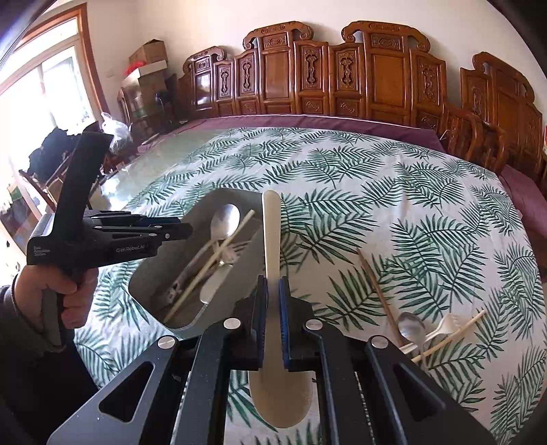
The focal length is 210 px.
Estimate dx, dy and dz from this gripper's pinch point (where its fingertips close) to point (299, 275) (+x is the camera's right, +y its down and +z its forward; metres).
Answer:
(0.032, 0.017, 0.122)

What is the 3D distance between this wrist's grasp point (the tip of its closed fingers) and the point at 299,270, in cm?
13.2

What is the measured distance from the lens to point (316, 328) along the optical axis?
77 millimetres

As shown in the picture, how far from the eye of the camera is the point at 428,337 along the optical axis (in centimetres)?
15.9

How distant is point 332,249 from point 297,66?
50.91 inches

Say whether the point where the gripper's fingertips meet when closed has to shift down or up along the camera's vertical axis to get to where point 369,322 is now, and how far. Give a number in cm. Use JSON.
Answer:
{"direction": "down", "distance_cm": 6.0}

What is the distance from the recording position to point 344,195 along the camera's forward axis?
34.7cm

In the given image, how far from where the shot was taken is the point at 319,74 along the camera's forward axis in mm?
983

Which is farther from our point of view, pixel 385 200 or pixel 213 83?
pixel 213 83

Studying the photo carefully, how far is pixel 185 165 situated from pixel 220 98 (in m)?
1.213

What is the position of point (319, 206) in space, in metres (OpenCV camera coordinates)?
(0.077, -0.041, 0.336)

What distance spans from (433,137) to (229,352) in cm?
118.9

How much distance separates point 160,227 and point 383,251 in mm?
270

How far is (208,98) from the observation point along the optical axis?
1.456 m

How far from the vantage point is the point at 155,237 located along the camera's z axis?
15.5 centimetres

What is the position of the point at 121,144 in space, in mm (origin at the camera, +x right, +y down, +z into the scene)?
(-1326, -759, 1381)

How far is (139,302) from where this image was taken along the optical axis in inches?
8.34

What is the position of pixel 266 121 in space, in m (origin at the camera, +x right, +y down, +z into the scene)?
(-0.033, -0.643, 1.118)

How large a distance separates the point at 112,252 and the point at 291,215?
25.7cm

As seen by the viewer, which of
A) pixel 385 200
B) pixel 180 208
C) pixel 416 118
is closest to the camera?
pixel 385 200

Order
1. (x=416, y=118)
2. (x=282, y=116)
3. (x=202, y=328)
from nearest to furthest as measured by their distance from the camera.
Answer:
(x=202, y=328), (x=416, y=118), (x=282, y=116)

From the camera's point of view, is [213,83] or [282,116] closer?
[282,116]

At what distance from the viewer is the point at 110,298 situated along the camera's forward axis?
257 millimetres

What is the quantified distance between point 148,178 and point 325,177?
0.523m

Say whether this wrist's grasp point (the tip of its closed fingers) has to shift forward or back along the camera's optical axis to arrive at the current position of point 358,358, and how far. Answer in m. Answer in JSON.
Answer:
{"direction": "back", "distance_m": 0.066}

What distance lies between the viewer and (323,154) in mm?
467
